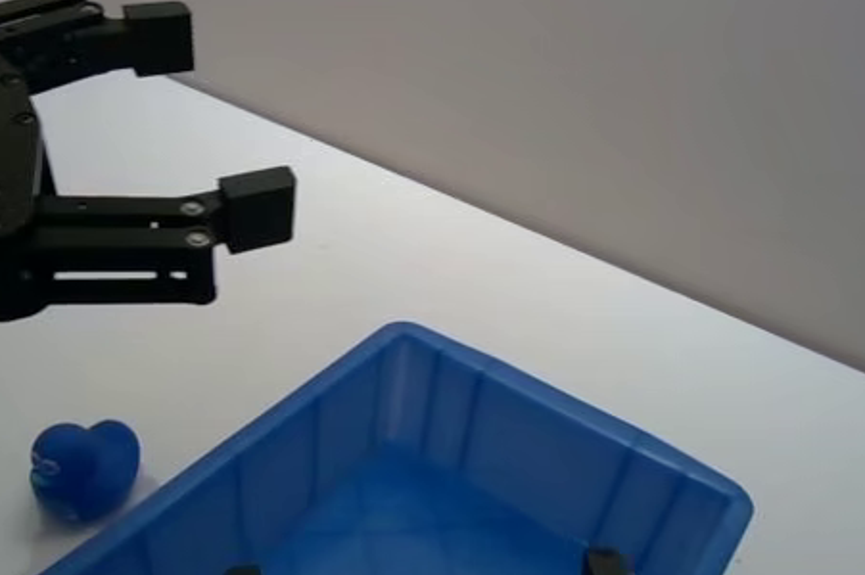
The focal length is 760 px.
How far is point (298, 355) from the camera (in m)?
0.450
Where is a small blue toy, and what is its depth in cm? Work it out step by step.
Position in the image: (83, 476)
Endpoints: (31, 471), (137, 471)
Span in the image = 137 - 31 = 106 px
True span ≈ 4.4 cm
Depth = focal length × true span / span in the image = 760 × 4.4 / 106 = 31.5 cm
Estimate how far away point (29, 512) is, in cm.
34.5
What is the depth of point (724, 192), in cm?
50.6
